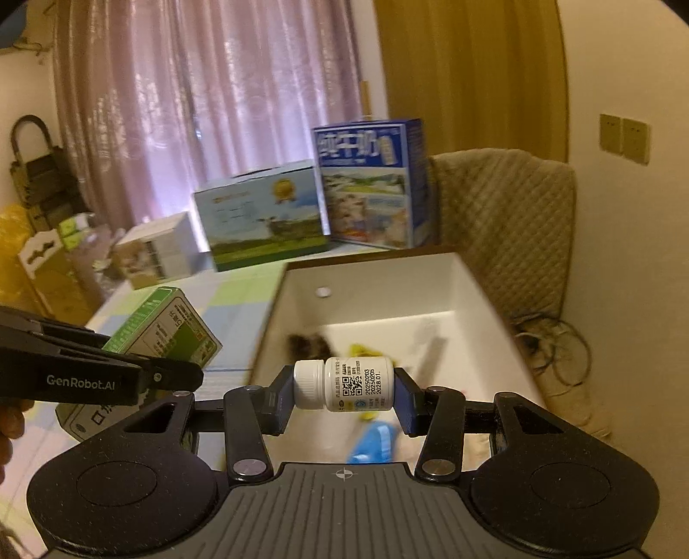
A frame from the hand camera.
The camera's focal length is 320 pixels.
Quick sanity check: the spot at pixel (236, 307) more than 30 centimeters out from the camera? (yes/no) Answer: Yes.
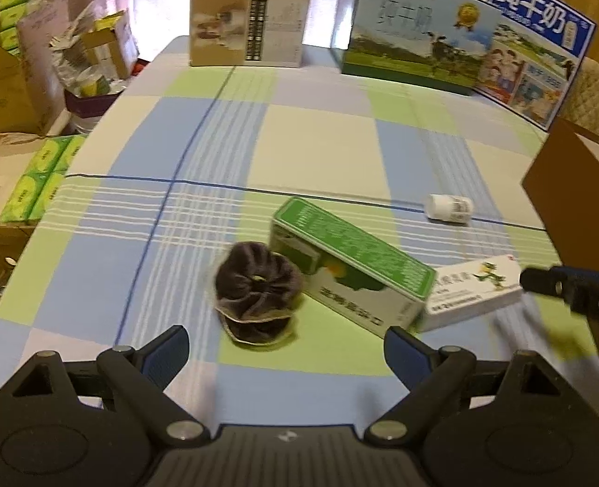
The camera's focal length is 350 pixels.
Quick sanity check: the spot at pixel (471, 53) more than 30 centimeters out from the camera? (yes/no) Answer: Yes.
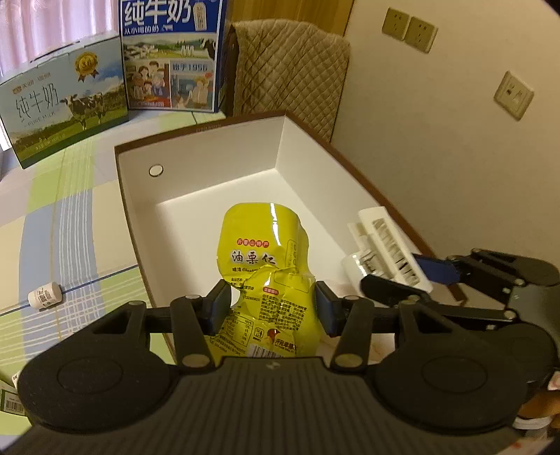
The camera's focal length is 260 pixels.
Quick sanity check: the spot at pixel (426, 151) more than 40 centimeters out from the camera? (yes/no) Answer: Yes.
